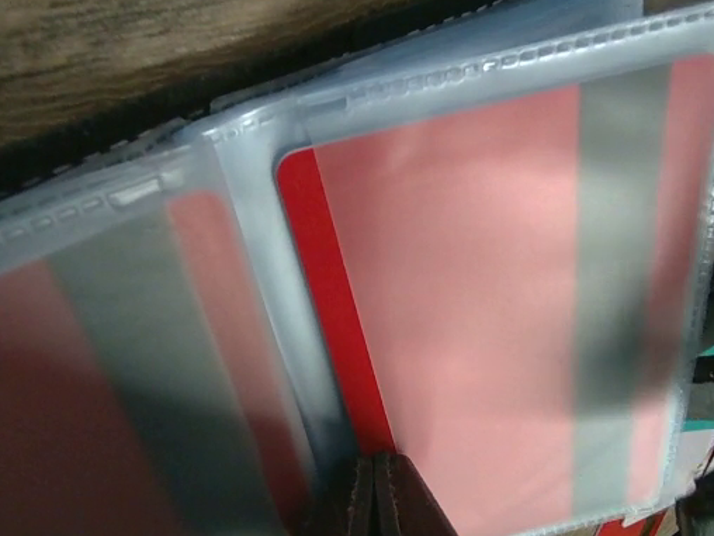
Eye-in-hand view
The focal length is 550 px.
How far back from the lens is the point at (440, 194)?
approximately 6.7cm
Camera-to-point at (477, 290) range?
approximately 7.4cm
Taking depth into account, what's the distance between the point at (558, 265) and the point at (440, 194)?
approximately 2.1cm
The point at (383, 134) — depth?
approximately 6.2cm
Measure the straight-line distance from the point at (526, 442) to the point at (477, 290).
approximately 3.4cm
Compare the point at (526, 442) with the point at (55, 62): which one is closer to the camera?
the point at (55, 62)
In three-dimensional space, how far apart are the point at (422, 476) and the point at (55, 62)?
approximately 7.7cm
